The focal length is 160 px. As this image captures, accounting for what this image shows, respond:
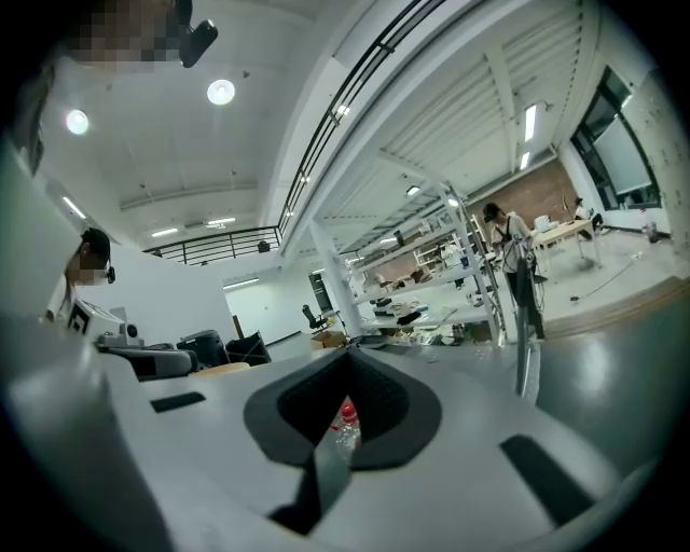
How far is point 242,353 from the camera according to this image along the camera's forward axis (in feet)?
5.865

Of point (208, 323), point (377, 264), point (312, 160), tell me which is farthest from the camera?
point (312, 160)

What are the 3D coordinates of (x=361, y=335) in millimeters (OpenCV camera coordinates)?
(239, 1032, 2446)

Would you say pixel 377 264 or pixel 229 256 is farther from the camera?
pixel 229 256

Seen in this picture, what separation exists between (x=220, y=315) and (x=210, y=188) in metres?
5.225

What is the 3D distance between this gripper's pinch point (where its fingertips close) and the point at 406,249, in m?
1.657

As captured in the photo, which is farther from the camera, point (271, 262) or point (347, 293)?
point (271, 262)

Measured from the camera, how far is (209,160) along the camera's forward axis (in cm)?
358.7

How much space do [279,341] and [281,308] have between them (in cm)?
116.7

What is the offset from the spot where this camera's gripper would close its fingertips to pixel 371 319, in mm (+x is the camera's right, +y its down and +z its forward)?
(429, 786, 2568)

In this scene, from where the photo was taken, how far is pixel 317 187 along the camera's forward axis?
241.9cm

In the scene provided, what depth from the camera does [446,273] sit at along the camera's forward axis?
4.900ft

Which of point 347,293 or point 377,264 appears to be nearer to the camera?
point 377,264

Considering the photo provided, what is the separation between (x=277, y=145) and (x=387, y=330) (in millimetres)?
5086

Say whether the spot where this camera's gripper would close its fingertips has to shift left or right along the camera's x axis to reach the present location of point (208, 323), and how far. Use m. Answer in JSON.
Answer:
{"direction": "left", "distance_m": 2.391}

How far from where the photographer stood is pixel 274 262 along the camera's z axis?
4.849m

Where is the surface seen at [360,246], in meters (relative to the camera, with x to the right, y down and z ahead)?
(0.256, -0.434, 2.916)

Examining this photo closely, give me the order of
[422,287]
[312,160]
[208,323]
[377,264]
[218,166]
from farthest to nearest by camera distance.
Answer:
[218,166] > [312,160] > [208,323] > [377,264] > [422,287]

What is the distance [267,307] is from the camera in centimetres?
543.2

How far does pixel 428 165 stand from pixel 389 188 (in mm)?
899

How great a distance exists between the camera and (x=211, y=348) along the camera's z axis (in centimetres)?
162.8

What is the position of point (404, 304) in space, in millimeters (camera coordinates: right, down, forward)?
(887, 522, 2367)

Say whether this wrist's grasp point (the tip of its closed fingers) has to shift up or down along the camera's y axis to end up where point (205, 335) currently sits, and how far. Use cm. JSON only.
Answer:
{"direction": "down", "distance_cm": 80.2}

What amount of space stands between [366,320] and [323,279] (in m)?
5.865

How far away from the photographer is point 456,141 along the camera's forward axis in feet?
6.582

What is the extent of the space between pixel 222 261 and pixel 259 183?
347.1cm

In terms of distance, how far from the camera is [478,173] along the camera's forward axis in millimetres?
3191
